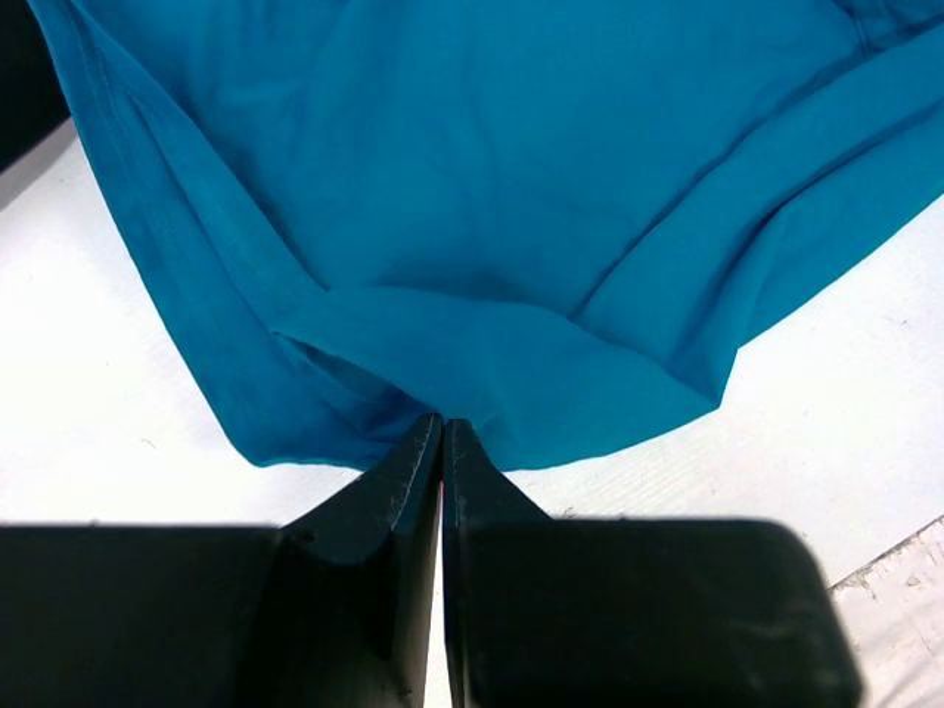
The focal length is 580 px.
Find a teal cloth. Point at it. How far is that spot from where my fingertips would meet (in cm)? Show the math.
Where the fingertips would meet: pixel (444, 429), depth ≈ 14.9 cm
Teal cloth: pixel (519, 217), depth ≈ 28.0 cm
Forward = object depth − fingertip depth = 28.0 − 14.9 = 13.1 cm
Right of the fingertips ≈ 3.2 cm
Down from the fingertips ≈ -8.8 cm
Total distance = √(forward² + right² + down²) = √(13.1² + 3.2² + (-8.8)²) = 16.1 cm
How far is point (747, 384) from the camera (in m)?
0.312
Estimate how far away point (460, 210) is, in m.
0.277
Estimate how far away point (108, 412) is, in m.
0.284
